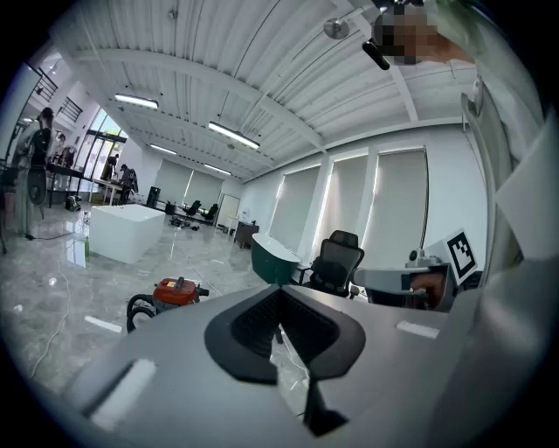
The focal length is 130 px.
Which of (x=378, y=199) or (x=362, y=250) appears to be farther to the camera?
(x=378, y=199)

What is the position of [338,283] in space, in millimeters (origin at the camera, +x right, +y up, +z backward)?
(716, -747, -1411)

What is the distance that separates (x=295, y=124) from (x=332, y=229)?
2.012 meters

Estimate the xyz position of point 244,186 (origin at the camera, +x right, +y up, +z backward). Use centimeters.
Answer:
(-152.4, 149.9, -554.3)

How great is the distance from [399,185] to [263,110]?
103.30 inches

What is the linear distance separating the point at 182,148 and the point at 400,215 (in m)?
6.531

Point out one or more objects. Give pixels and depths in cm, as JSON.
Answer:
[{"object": "vacuum cleaner", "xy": [179, 291], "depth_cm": 65.2}]

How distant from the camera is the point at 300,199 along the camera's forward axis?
10.446 ft

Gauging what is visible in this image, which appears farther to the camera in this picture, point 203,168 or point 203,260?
point 203,168

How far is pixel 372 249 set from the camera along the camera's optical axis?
162.3 centimetres

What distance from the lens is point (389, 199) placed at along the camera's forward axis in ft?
5.085

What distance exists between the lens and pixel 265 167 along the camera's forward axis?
4675 millimetres

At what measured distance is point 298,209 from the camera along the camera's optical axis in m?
3.175

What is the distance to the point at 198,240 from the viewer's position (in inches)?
129.44

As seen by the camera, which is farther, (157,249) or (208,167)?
(208,167)

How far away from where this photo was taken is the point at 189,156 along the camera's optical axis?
434.5cm

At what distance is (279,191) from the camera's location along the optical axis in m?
3.986

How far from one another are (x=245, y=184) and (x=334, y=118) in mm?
4729
